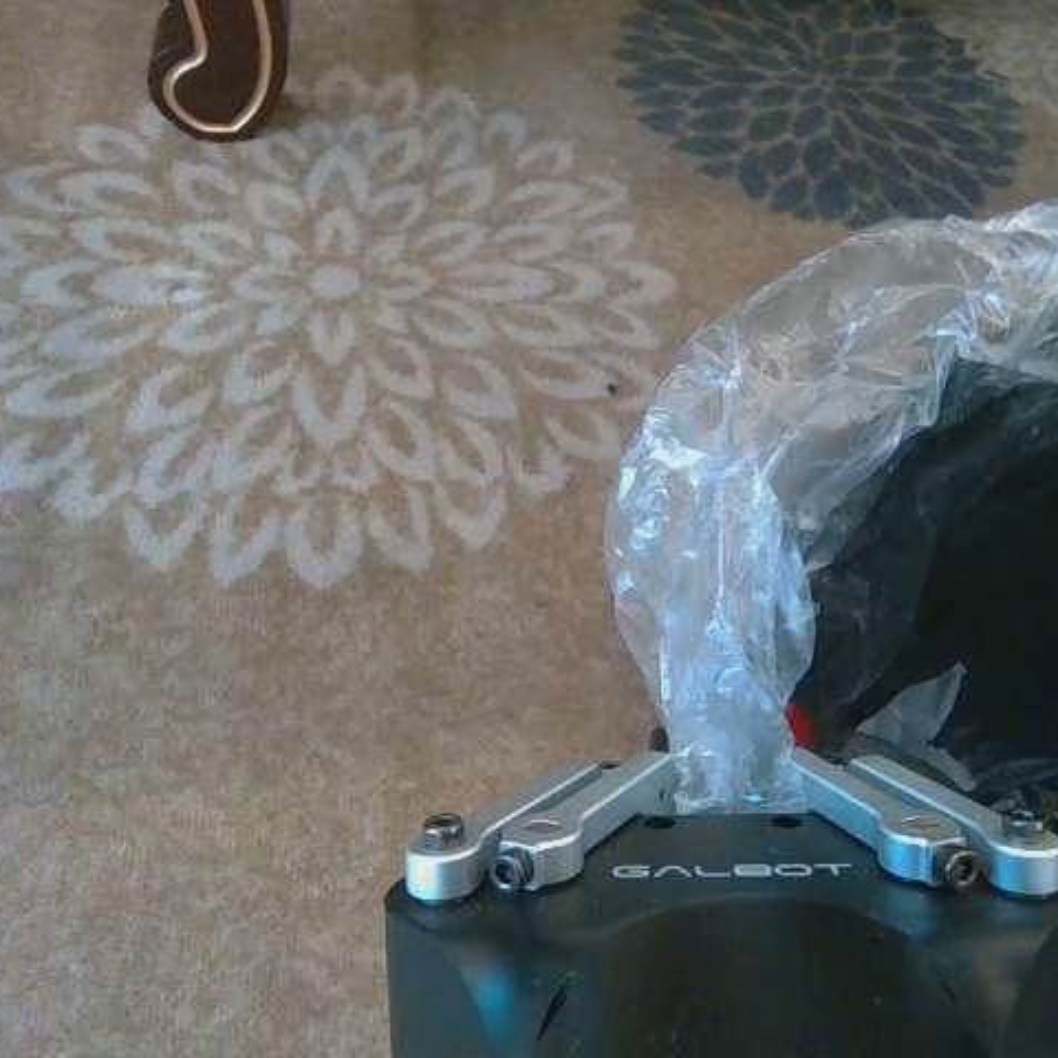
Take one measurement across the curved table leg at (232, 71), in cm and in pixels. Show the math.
Physical span ≈ 8.8 cm
Edge pixels: (148, 71), (285, 71)
Span in pixels = 285 - 148 = 137 px
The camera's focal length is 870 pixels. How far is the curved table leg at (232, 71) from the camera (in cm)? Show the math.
Depth = focal length × physical span / span in pixels = 870 × 8.8 / 137 = 55.9 cm
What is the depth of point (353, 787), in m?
0.425
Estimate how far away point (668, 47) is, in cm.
76.5
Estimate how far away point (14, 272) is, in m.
0.537
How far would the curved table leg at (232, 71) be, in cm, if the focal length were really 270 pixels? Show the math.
Depth = focal length × physical span / span in pixels = 270 × 8.8 / 137 = 17.3 cm
